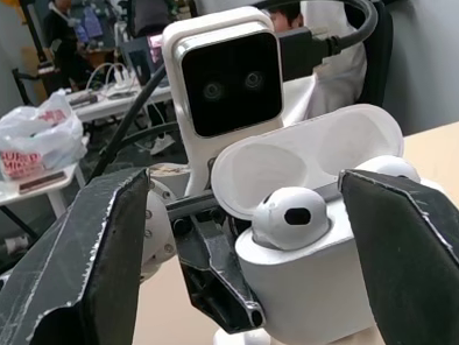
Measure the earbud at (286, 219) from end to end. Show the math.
Real size: about 2.2 cm
Edges: (252, 219), (327, 219)
Size in the image = 327 - 252 = 75 px
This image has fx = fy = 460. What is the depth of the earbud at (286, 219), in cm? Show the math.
Distance from the camera = focal length * real size / size in the image = 460 * 2.2 / 75 = 13.5 cm
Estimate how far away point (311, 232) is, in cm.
12.5
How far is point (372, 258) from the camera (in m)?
0.087
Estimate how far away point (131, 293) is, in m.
0.077
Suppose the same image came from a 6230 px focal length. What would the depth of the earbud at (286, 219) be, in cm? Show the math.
Distance from the camera = focal length * real size / size in the image = 6230 * 2.2 / 75 = 182.7 cm
